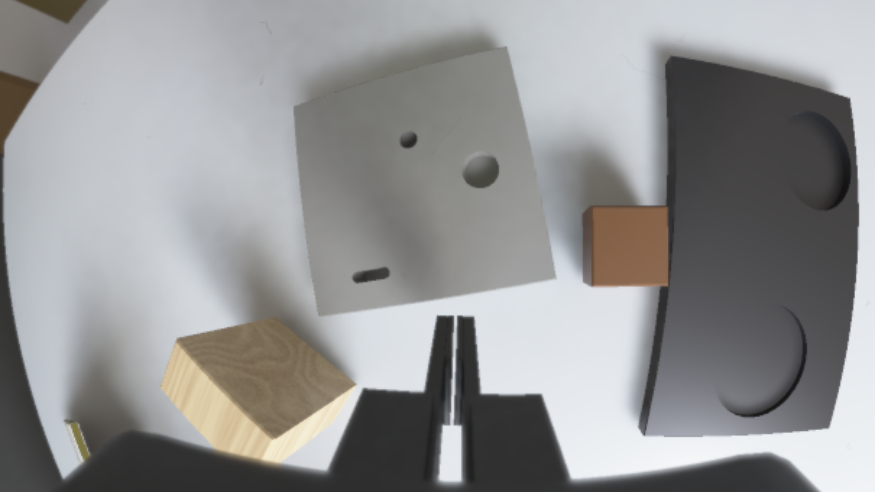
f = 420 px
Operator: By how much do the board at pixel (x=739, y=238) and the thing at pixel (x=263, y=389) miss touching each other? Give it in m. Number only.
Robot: 0.12
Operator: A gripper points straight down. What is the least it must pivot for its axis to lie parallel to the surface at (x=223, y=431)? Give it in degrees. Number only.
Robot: 90
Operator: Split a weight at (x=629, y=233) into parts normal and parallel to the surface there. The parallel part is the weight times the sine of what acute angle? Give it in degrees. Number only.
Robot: 0
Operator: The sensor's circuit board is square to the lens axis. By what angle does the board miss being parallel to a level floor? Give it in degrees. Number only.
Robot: 14
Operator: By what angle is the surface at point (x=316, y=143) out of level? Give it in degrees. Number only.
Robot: 0
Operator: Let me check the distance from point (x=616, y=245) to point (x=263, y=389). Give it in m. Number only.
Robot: 0.13
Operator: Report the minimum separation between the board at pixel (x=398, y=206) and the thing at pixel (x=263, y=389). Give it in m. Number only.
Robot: 0.02
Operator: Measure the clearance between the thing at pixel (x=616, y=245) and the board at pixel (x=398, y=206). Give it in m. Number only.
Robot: 0.01
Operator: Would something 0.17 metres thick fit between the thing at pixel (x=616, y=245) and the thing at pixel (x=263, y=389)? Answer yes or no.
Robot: no
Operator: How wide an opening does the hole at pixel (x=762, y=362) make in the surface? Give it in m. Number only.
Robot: 0.05
